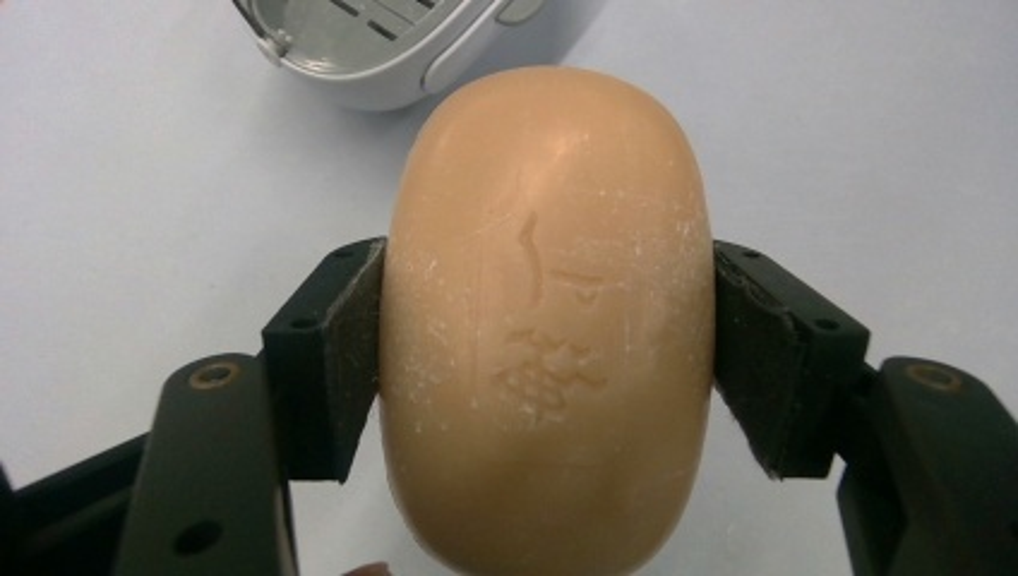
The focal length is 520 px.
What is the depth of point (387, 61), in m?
0.157
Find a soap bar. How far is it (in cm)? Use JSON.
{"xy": [546, 346], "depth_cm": 8.0}
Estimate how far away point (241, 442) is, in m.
0.060
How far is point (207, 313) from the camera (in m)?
0.200
